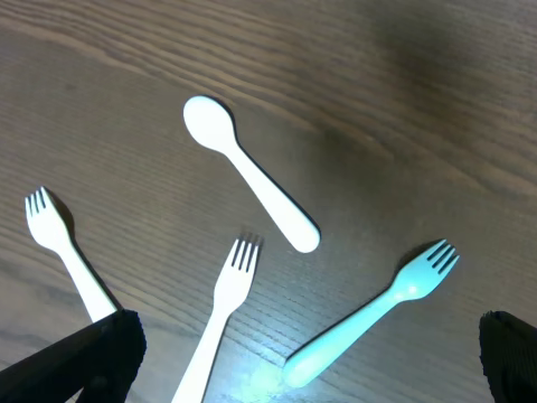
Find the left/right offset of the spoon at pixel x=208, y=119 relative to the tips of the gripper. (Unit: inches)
Probably 3.1in to the left.
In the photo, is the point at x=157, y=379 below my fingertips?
Yes.
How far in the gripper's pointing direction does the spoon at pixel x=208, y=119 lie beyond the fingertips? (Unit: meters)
0.225m in the pointing direction.
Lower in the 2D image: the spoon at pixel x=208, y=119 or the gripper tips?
In the 2D image, the gripper tips appear lower than the spoon at pixel x=208, y=119.
